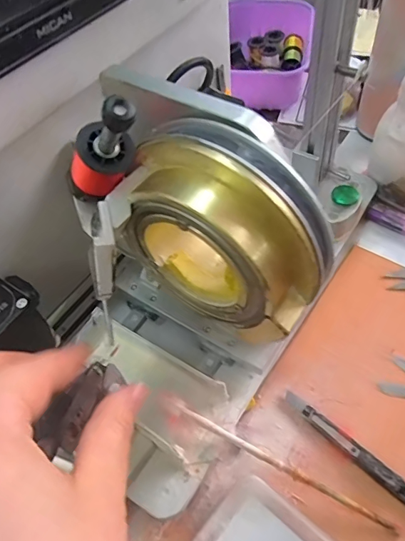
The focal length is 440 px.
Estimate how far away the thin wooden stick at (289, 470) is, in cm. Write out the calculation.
Endpoints: (165, 402), (396, 526)
True span ≈ 17.2 cm
Span in pixels = √((396 - 165)² + (526 - 402)²) = 262 px
Depth = focal length · true span / span in pixels = 440 · 17.2 / 262 = 28.9 cm
